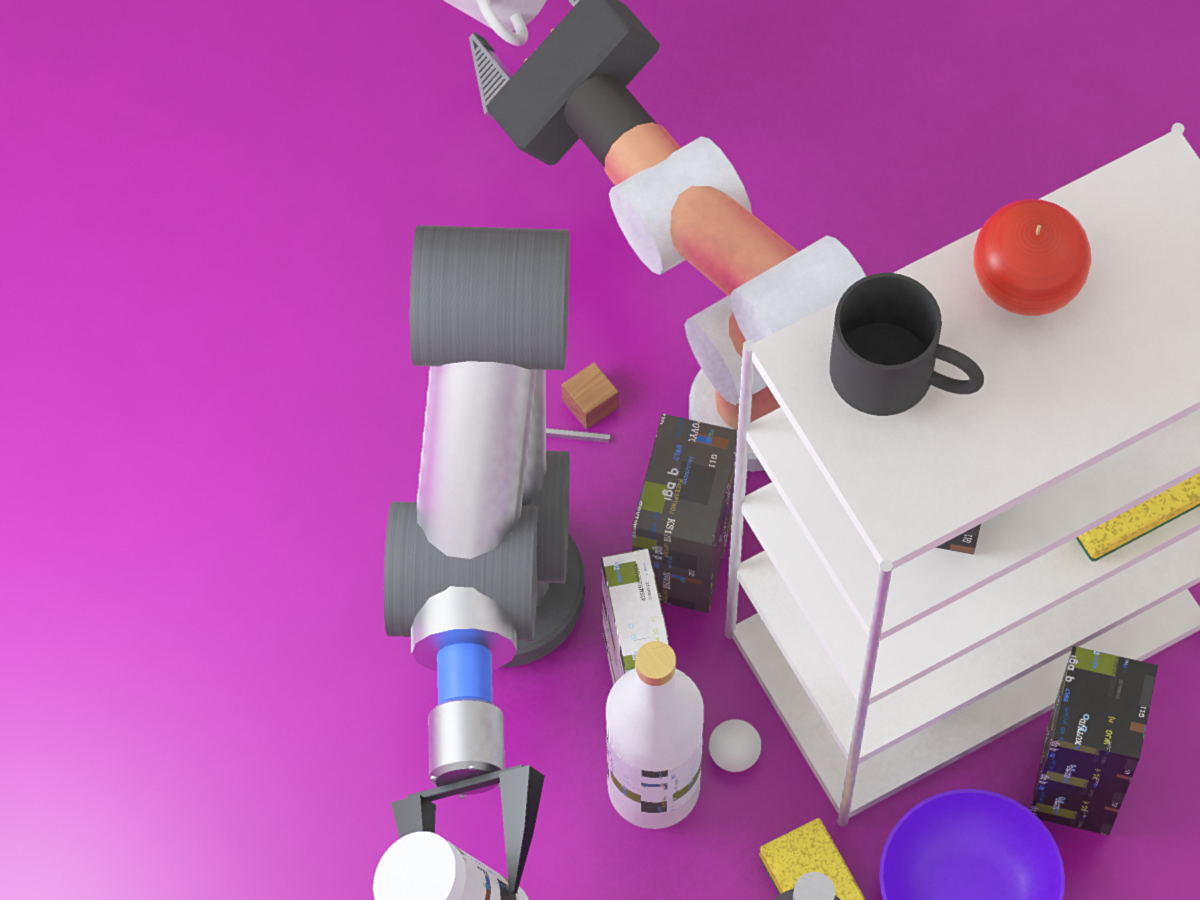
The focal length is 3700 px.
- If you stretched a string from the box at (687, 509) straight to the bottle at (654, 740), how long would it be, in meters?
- ~0.22 m.
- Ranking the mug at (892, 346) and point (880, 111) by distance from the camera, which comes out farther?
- Point (880, 111).
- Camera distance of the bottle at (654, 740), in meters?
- ~2.84 m.
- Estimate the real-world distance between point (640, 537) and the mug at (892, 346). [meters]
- ~0.48 m.
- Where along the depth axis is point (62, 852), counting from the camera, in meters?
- ~3.02 m.
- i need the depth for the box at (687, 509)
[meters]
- ~2.97 m.
